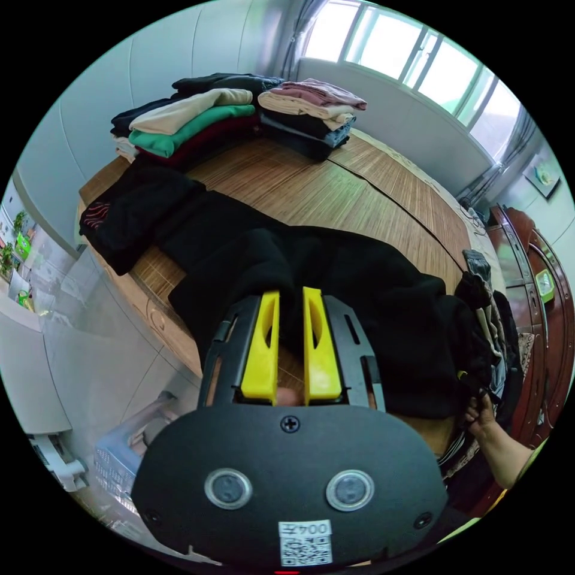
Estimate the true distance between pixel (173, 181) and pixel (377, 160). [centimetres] 91.0
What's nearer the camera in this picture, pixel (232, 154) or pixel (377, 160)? pixel (232, 154)
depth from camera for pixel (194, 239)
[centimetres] 28.1
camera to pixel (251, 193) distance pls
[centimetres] 37.7
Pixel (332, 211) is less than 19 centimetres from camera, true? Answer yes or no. No.
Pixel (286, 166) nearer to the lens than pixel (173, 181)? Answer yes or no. No.
